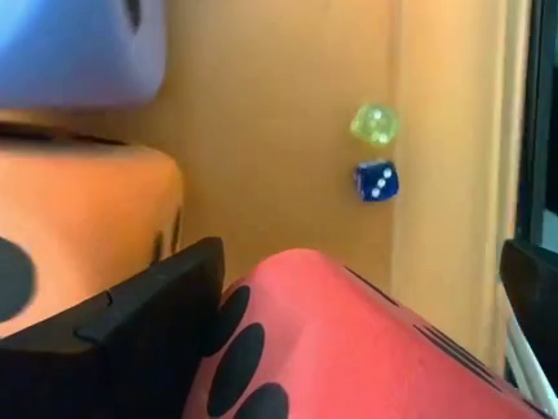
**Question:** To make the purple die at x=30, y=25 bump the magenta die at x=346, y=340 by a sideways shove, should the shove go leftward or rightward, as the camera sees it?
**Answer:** Rightward.

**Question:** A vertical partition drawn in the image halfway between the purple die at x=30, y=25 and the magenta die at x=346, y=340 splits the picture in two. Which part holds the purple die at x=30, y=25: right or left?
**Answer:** Left.

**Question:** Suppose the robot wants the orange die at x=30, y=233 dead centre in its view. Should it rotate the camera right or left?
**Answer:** Left.

